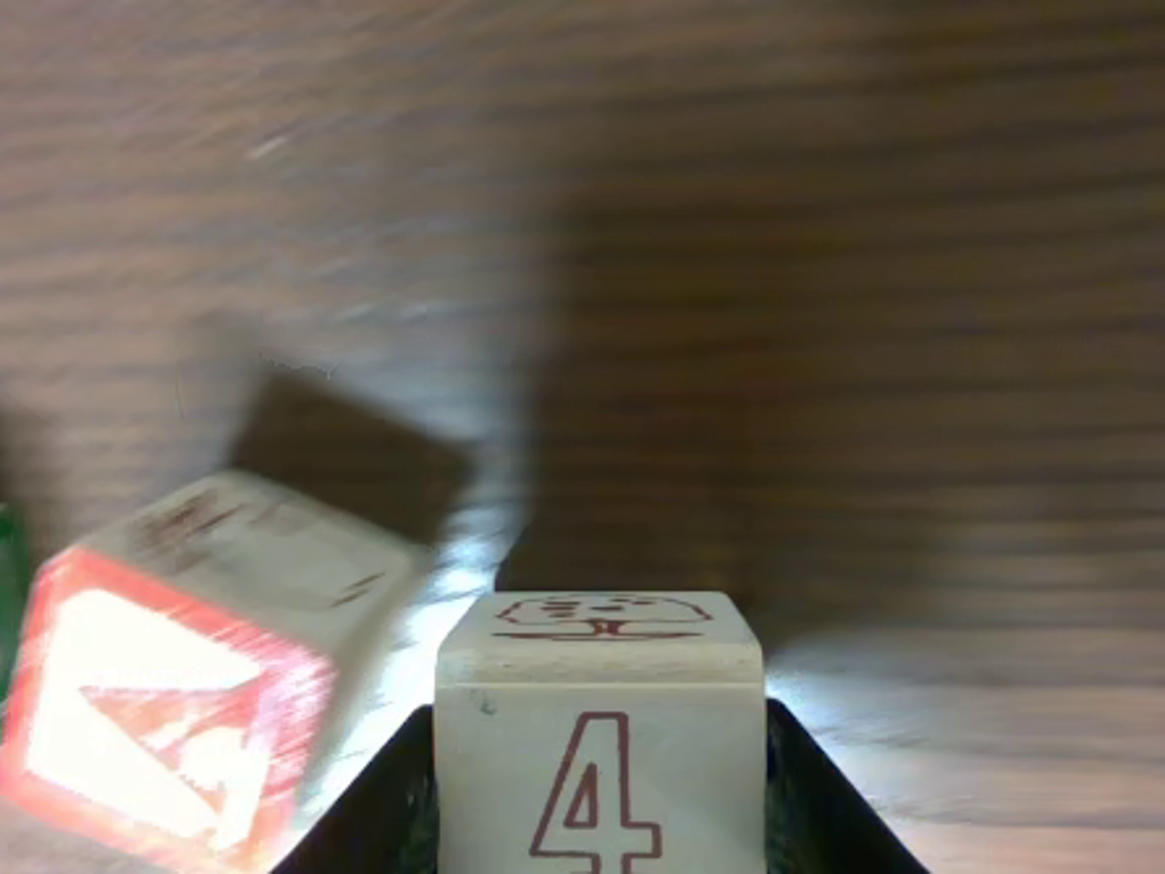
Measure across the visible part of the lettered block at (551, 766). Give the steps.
True size ≈ 3.1 cm
Opposite edges: (435, 766), (763, 766)
Size in the image = 763 − 435 = 328 px
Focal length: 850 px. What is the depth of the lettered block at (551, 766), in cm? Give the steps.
Depth = focal length × true size ÷ size in the image = 850 × 3.1 ÷ 328 = 8.0 cm
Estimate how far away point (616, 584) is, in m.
0.11
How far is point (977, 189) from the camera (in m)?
0.09
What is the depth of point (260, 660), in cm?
8.4
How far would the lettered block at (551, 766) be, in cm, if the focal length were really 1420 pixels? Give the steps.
Depth = focal length × true size ÷ size in the image = 1420 × 3.1 ÷ 328 = 13.4 cm
